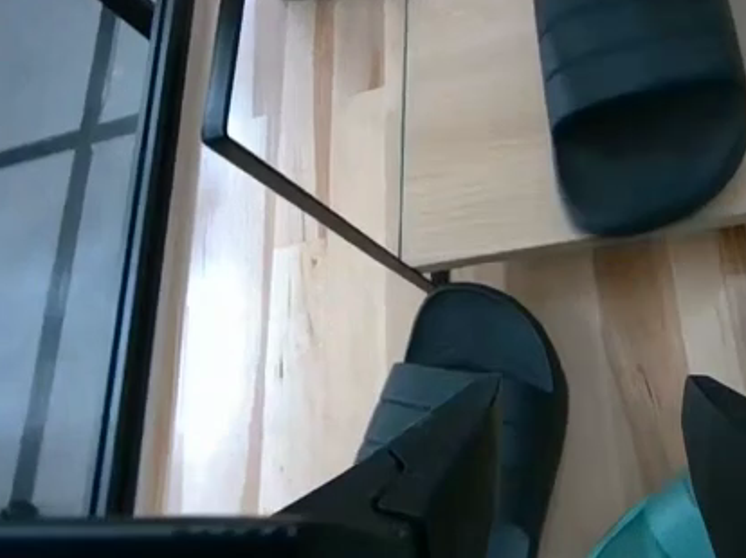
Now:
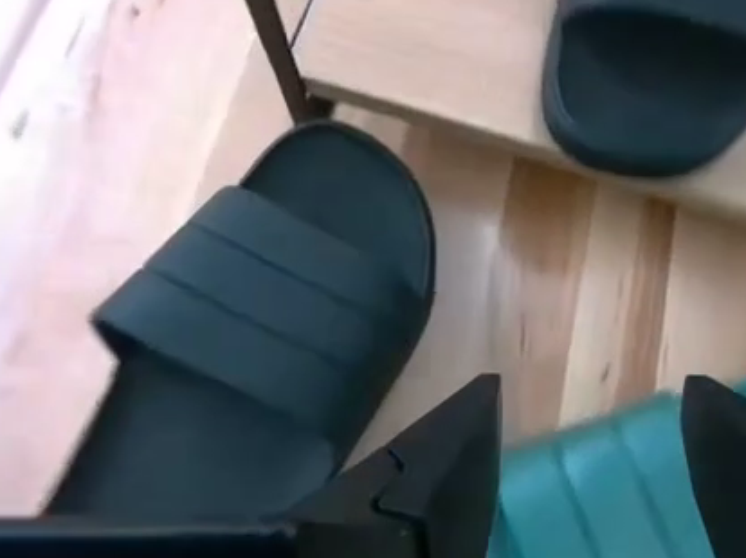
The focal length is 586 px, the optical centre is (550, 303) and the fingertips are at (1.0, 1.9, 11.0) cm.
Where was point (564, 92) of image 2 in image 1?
[570, 193]
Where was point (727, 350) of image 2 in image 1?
out of view
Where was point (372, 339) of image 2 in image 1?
[520, 442]
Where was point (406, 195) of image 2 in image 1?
[515, 316]
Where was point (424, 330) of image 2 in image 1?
[567, 417]
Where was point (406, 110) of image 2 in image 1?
[486, 257]
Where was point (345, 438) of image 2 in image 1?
[528, 520]
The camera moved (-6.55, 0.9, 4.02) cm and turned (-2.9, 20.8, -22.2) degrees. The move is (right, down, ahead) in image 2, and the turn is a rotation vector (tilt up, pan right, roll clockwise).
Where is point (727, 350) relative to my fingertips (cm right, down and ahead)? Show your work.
In image 1: out of view, so can't triangulate
Depth by eye ≈ 29.4 cm
Right of the camera = (x − centre x) × depth ÷ focal length = (727 − 550) × 29.4 ÷ 586 = 8.9 cm
Down from the camera = (y − centre y) × depth ÷ focal length = (350 − 303) × 29.4 ÷ 586 = 2.4 cm
From the fingertips = (right, down, depth) − fingertips = (8.9, 2.4, 29.4) − (1.0, 1.9, 11.0) = (7.9, 0.5, 18.4) cm
Would the fingertips close on that exact spot? no
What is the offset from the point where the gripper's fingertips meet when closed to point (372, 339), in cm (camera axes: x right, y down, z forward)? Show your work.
In image 1: (520, 442)
Lens distortion: small
Corrected for the turn = (520, 442) rotated by (2.9, -20.8, 22.2) degrees = (248, 357)
Shift in x = 248 − 372 = -124 px
Pixels from centre = 248 − 550 = -302 px
Depth = (focal length × move right − pixels from centre × move ahead) ÷ shift = (586 × (-6.55) − (-302) × 4.02) ÷ (-124) = (-3838.3 − (-1214.04)) ÷ (-124) = -2624.26 ÷ (-124) = 21.2 cm
Right of the camera = (x − centre x) × depth ÷ focal length = (372 − 550) × 21.2 ÷ 586 = -6.4 cm
Down from the camera = (y − centre y) × depth ÷ focal length = (339 − 303) × 21.2 ÷ 586 = 1.3 cm
From the fingertips = (right, down, depth) − fingertips = (-6.4, 1.3, 21.2) − (1.0, 1.9, 11.0) = (-7.4, -0.6, 10.2) cm
Would the fingertips close on that exact spot? no
